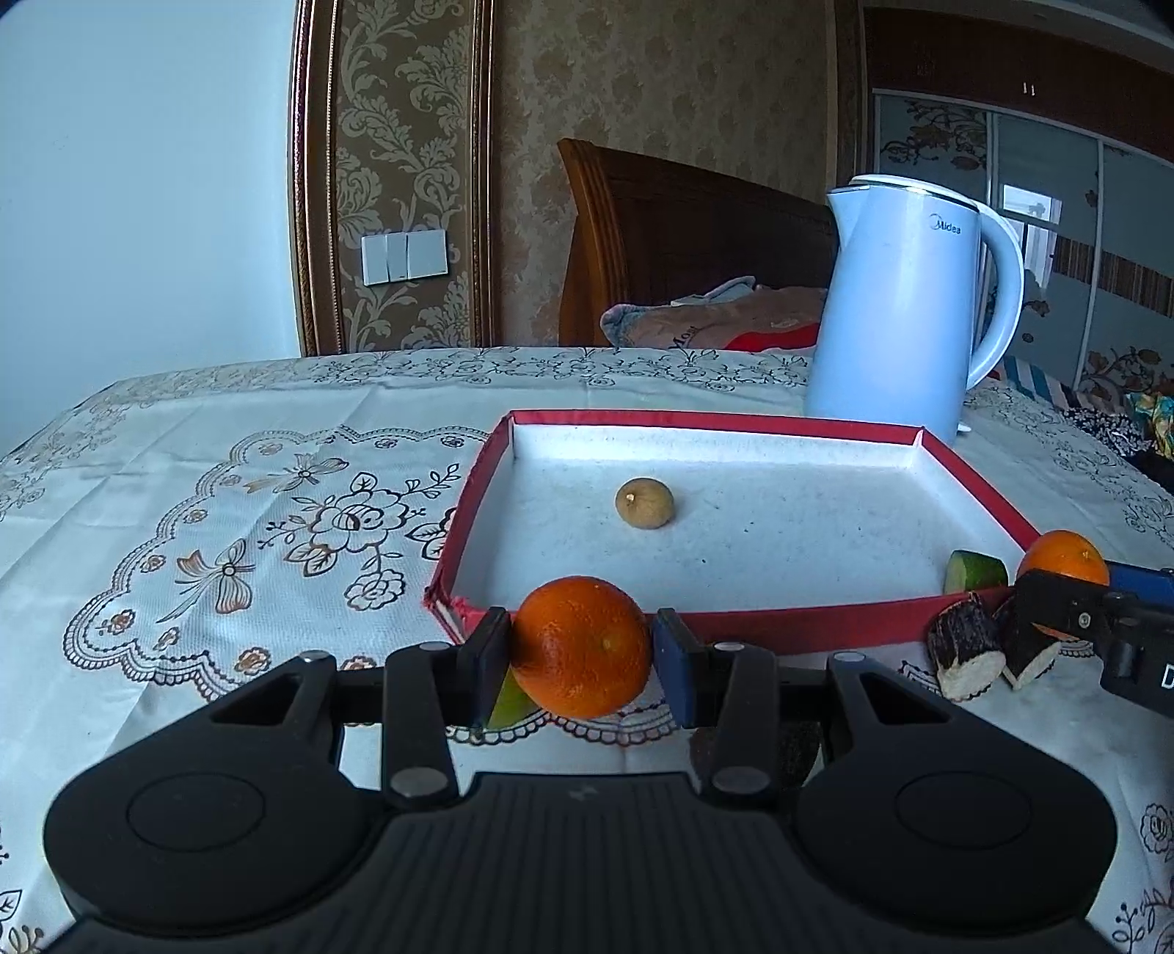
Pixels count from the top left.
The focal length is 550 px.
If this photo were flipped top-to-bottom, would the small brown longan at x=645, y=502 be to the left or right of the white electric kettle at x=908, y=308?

Left

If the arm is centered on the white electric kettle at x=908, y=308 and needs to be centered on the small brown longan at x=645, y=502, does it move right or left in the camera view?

Left

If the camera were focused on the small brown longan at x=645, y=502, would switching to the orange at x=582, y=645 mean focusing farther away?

No

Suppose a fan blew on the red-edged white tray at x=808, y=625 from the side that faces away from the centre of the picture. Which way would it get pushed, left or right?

Left

